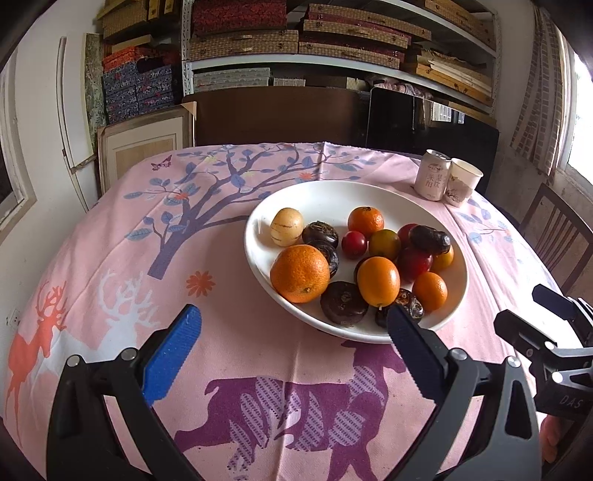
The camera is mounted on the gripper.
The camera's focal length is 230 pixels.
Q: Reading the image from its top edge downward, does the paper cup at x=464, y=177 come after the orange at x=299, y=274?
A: No
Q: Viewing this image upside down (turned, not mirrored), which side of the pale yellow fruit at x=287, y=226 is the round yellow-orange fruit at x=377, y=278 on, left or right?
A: Left
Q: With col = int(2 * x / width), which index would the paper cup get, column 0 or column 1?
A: Column 1
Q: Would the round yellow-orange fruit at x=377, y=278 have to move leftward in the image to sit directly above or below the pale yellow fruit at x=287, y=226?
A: Yes
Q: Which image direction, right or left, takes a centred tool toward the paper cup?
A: Right
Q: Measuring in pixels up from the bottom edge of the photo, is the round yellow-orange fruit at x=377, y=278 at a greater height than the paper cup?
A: No
